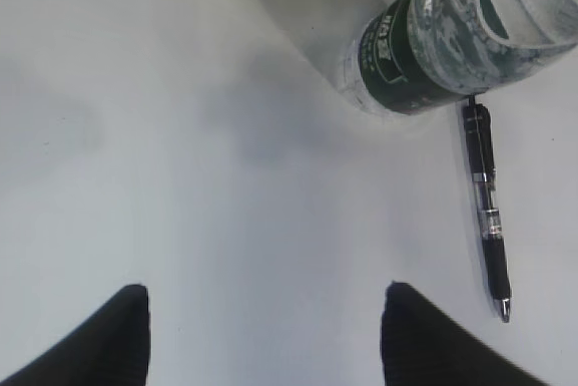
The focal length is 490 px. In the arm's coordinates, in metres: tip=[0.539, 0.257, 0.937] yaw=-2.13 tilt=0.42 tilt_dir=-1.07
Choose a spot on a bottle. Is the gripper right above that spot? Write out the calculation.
Bottle: at (474, 29)
Where the gripper would land: (200, 244)
Error right in the image ≈ 0.084 m
Error up in the image ≈ 0.089 m
Image right, in the arm's axes = (cos(yaw), sin(yaw)) = (cos(-2.13), sin(-2.13)) = (-0.531, -0.848)
Image up, in the arm's axes = (-sin(yaw), cos(yaw)) = (0.848, -0.531)
Move = error right × image right + error up × image up = 0.084 × (-0.531, -0.848) + 0.089 × (0.848, -0.531) = (0.031, -0.118) m
Goal = tip + move = (0.539, 0.257) + (0.031, -0.118) = (0.570, 0.139) m
Distance to move = √(0.031² + (-0.118)²) = 0.122 m
Lined up (within 0.02 m)? 0.122 ≥ 0.02, so no
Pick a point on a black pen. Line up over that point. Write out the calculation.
Black pen: at (476, 117)
Where the gripper would land: (200, 244)
Error right in the image ≈ 0.170 m
Error up in the image ≈ 0.078 m
Image right, in the arm's axes = (cos(yaw), sin(yaw)) = (cos(-2.13), sin(-2.13)) = (-0.531, -0.848)
Image up, in the arm's axes = (-sin(yaw), cos(yaw)) = (0.848, -0.531)
Move = error right × image right + error up × image up = 0.170 × (-0.531, -0.848) + 0.078 × (0.848, -0.531) = (-0.024, -0.186) m
Goal = tip + move = (0.539, 0.257) + (-0.024, -0.186) = (0.515, 0.071) m
Distance to move = √((-0.024)² + (-0.186)²) = 0.188 m
Lined up before moving (within 0.02 m)? 0.188 ≥ 0.02, so no
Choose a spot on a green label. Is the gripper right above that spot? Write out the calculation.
Green label: at (394, 77)
Where the gripper would land: (200, 244)
Error right in the image ≈ 0.083 m
Error up in the image ≈ 0.085 m
Image right, in the arm's axes = (cos(yaw), sin(yaw)) = (cos(-2.13), sin(-2.13)) = (-0.531, -0.848)
Image up, in the arm's axes = (-sin(yaw), cos(yaw)) = (0.848, -0.531)
Move = error right × image right + error up × image up = 0.083 × (-0.531, -0.848) + 0.085 × (0.848, -0.531) = (0.028, -0.116) m
Goal = tip + move = (0.539, 0.257) + (0.028, -0.116) = (0.567, 0.141) m
Distance to move = √(0.028² + (-0.116)²) = 0.119 m
Lined up (within 0.02 m)? 0.119 ≥ 0.02, so no
